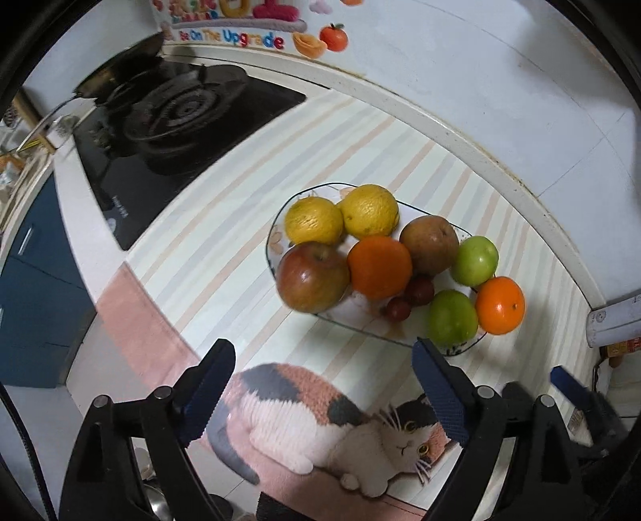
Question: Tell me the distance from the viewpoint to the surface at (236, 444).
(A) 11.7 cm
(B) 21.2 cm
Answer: B

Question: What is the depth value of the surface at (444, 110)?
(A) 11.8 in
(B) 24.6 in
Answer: A

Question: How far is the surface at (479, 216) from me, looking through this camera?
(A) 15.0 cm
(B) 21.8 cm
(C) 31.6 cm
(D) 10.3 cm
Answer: C

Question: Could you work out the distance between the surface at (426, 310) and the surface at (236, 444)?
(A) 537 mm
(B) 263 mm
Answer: B

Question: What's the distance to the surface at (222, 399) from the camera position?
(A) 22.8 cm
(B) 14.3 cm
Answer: A

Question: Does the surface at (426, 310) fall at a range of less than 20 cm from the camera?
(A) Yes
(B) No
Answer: B

